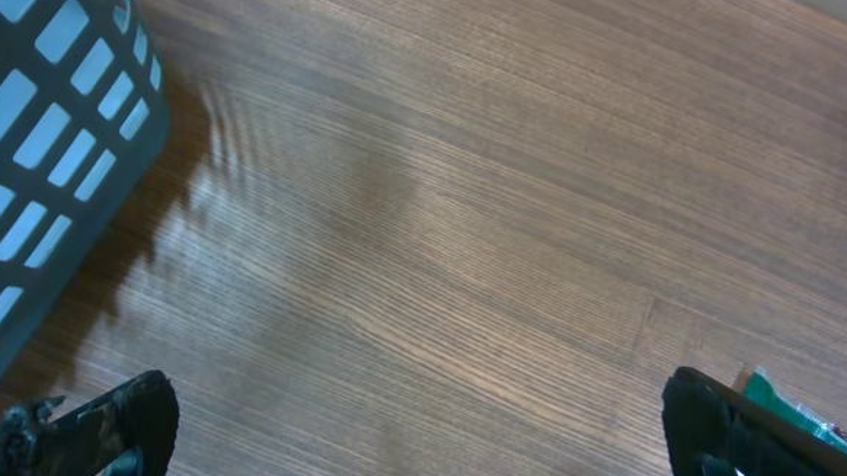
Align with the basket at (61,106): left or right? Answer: left
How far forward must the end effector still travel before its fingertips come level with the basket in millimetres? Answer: 117 mm
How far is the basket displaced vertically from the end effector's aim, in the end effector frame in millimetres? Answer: up 34 mm
